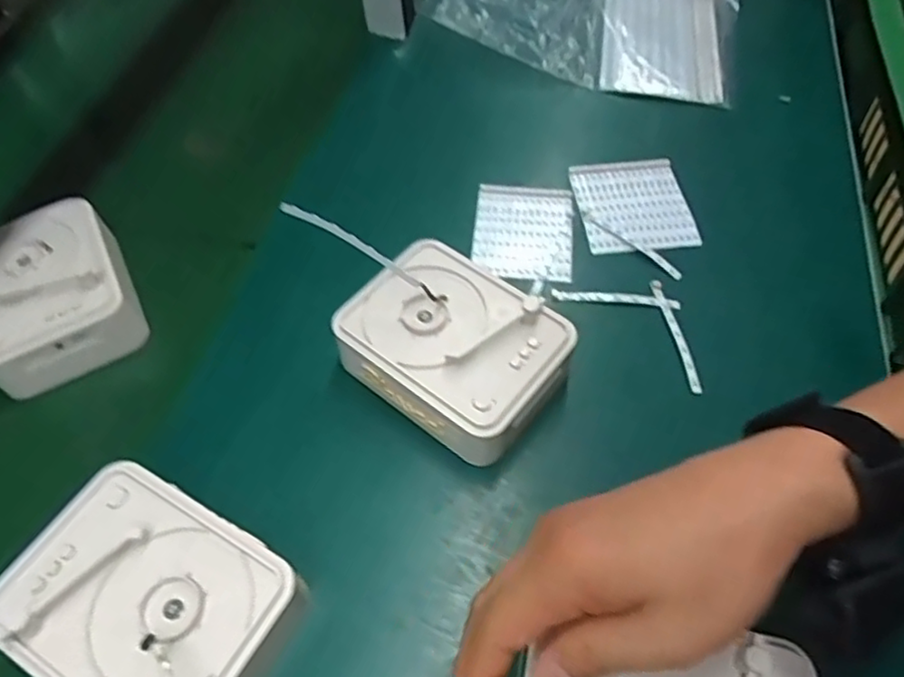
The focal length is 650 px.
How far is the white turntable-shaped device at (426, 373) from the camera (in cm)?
40.5
